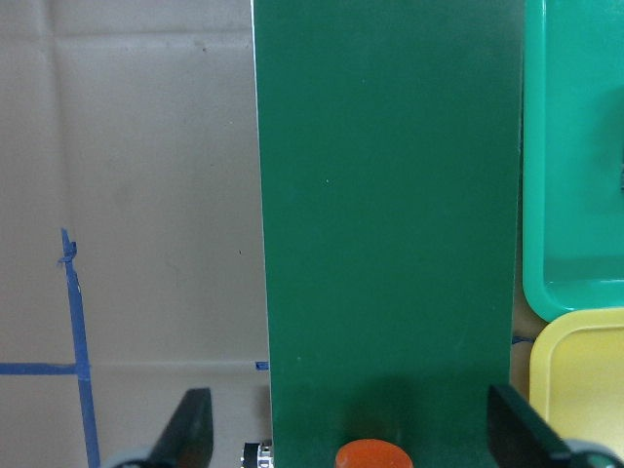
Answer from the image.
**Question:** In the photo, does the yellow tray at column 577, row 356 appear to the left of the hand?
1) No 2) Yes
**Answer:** 1) No

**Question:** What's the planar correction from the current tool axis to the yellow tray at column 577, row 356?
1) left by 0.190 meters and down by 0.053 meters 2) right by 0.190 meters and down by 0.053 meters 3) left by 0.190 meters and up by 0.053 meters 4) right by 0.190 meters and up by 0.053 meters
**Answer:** 2) right by 0.190 meters and down by 0.053 meters

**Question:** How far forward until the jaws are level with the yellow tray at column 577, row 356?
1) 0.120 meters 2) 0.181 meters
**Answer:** 2) 0.181 meters

